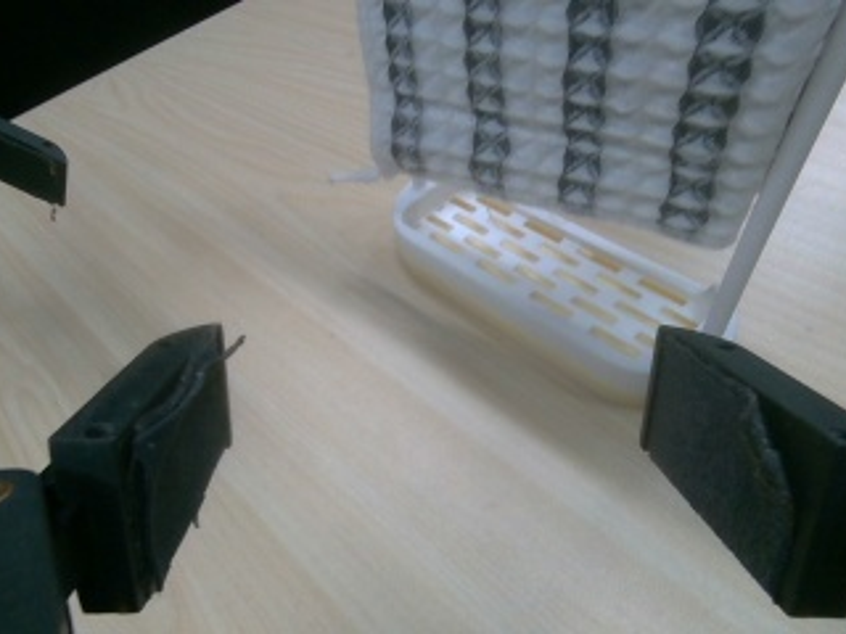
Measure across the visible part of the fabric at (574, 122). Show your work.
Physical size ~ 13.5 cm
Endpoints: (374, 122), (786, 122)
Apparent size = 786 - 374 = 412 px
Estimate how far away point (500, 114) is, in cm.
19.4
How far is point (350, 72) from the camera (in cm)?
43.8
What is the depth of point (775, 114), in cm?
14.4
